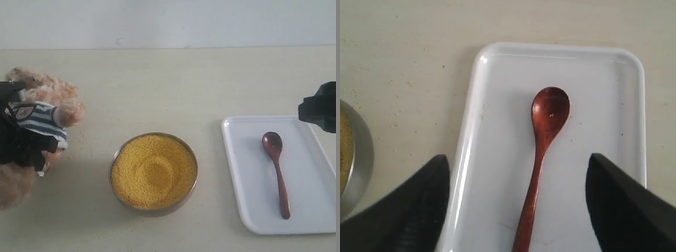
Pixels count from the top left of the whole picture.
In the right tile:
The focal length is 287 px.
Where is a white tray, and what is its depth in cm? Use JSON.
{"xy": [504, 88], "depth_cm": 34.3}
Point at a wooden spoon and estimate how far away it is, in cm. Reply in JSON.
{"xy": [547, 117], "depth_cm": 31.4}
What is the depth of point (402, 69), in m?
0.365
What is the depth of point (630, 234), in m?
0.080
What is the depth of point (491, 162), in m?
0.314
